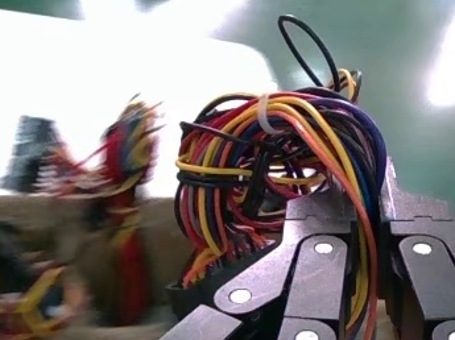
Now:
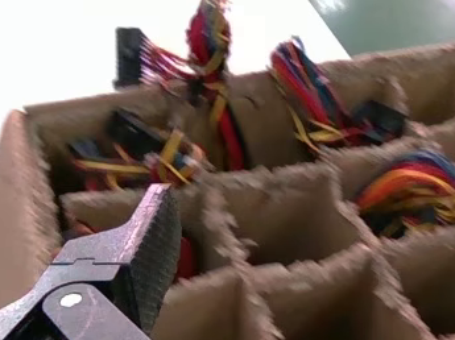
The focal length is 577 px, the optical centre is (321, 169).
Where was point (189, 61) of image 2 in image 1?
[96, 174]
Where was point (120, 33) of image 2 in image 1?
[27, 123]
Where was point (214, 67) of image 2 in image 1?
[123, 189]
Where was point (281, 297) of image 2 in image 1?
out of view
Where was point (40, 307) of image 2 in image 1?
on the gripper
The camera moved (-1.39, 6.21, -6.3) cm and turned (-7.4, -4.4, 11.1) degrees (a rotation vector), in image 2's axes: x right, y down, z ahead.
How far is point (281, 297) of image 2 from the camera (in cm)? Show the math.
In image 1: out of view, so can't triangulate
Estimated depth ≈ 35.4 cm
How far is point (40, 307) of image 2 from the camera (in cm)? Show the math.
In image 1: it moves with the camera, so can't triangulate
Estimated depth ≈ 10.1 cm
